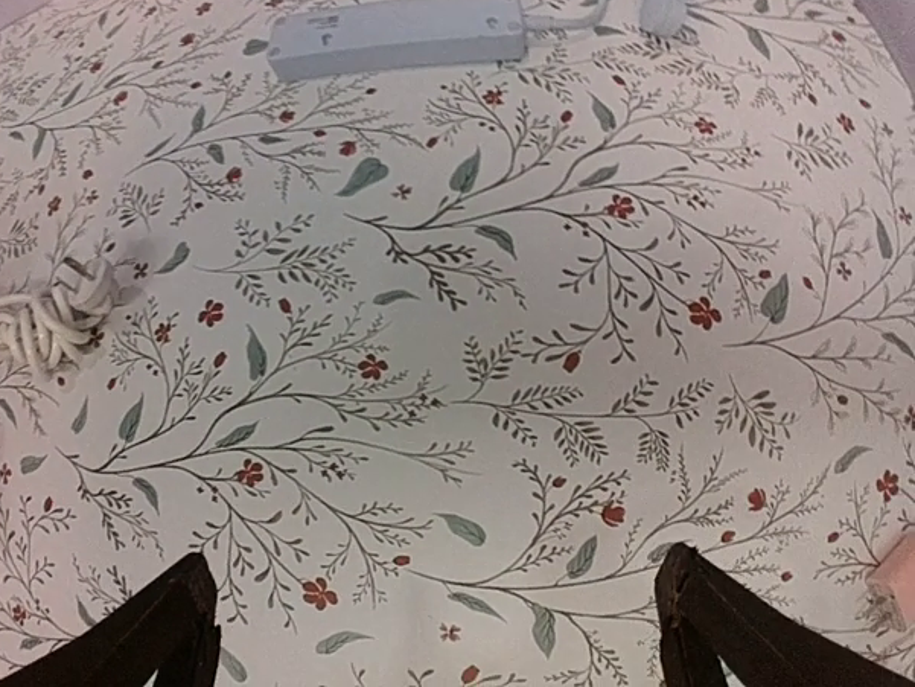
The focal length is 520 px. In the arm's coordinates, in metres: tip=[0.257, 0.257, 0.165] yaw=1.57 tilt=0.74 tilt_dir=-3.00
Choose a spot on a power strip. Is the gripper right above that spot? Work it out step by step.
Power strip: pixel (469, 28)
Spot straight below the gripper: (476, 518)
Offset right in the picture ≈ 0.012 m
Offset up in the picture ≈ 0.282 m
Picture right, in the arm's axes = (cos(yaw), sin(yaw)) = (cos(1.57), sin(1.57)) = (0.001, 1.000)
Picture up, in the arm's axes = (-sin(yaw), cos(yaw)) = (-1.000, 0.001)
Move = offset right * picture right + offset up * picture up = 0.012 * (0.001, 1.000) + 0.282 * (-1.000, 0.001) = (-0.282, 0.012) m
New position = tip + move = (0.257, 0.257) + (-0.282, 0.012) = (-0.025, 0.269) m
Distance to move = sqrt((-0.282)^2 + 0.012^2) = 0.282 m
Lined up (within 0.02 m)? 0.282 >= 0.02, so no
